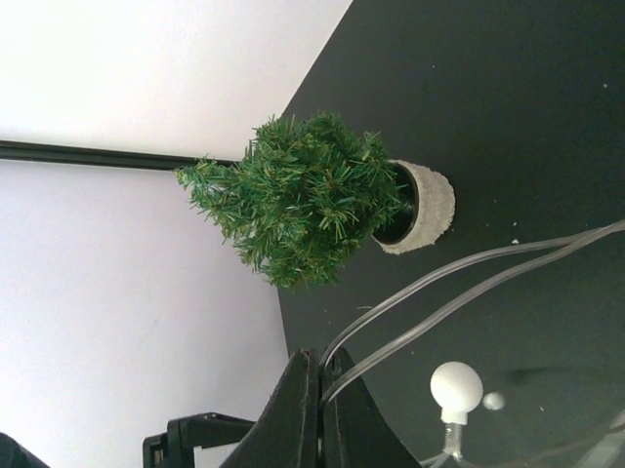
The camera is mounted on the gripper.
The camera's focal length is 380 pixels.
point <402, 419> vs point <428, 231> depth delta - 0.097 metres
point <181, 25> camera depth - 0.622 metres
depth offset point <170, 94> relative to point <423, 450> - 0.264 metres
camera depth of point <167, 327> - 0.825 metres
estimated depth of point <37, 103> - 0.716 metres
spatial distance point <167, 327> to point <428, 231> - 0.624 metres
